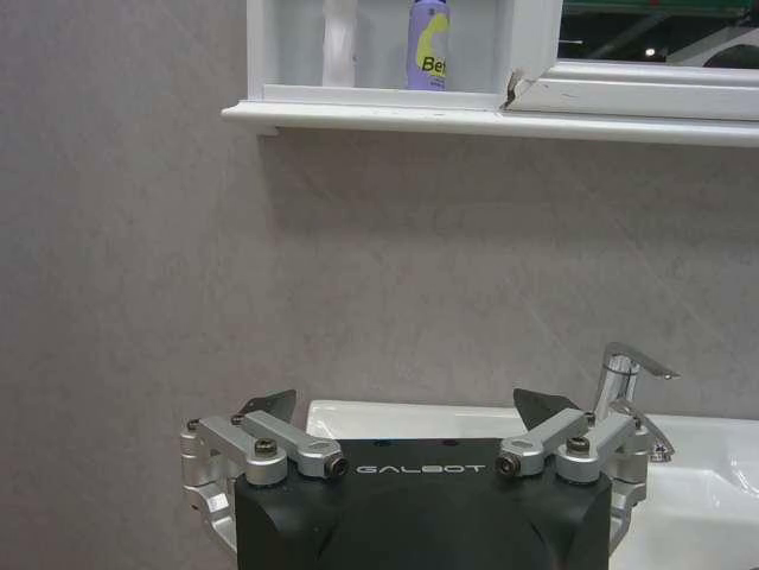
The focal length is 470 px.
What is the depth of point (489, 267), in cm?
62.5
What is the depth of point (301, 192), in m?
0.611
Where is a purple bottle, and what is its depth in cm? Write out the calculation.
Pixel: (425, 50)
Edges: (408, 43), (446, 46)
Apparent span = √((446 - 408)² + (46 - 43)²) = 38 px
Actual span ≈ 4.1 cm
Depth = focal length · actual span / apparent span = 470 · 4.1 / 38 = 50.7 cm
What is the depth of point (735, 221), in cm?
60.6
